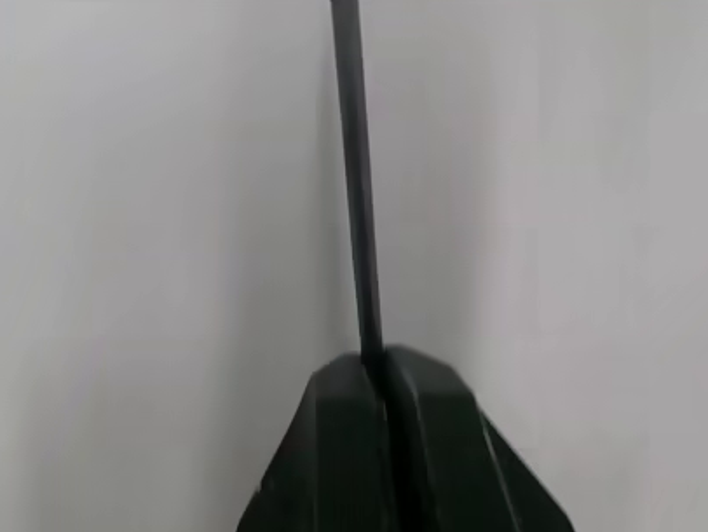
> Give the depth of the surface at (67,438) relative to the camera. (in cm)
Roughly 11.7 centimeters.
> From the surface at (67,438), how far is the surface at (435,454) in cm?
Roughly 7.8 centimeters.
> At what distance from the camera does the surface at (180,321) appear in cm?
Roughly 12.0 centimeters.
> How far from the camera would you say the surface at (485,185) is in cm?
Roughly 13.0 centimeters.
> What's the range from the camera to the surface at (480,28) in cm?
Roughly 12.4 centimeters.
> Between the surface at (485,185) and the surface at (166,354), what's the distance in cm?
Roughly 6.6 centimeters.
